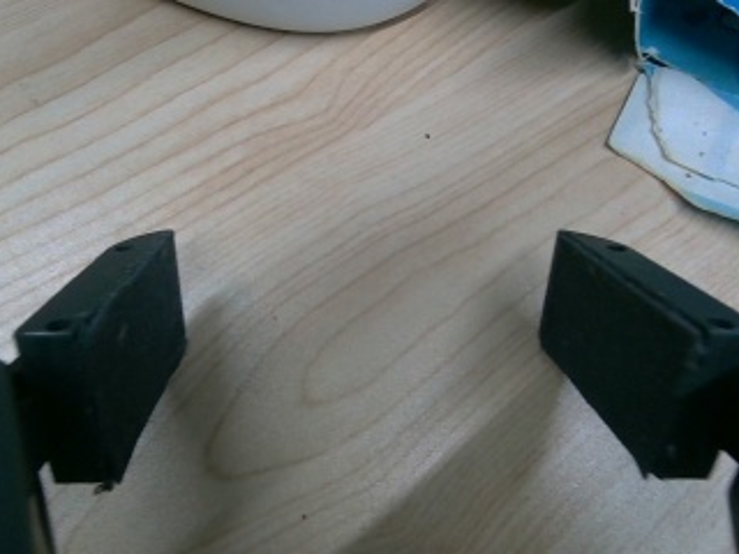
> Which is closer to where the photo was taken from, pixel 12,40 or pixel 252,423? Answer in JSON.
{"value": "pixel 252,423"}
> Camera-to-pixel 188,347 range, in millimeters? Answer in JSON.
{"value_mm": 98}
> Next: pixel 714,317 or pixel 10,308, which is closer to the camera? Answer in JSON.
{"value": "pixel 714,317"}
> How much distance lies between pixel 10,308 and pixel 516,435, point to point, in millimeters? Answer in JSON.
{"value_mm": 106}
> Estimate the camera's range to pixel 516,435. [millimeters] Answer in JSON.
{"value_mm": 98}
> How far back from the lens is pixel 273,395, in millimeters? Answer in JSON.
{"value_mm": 97}
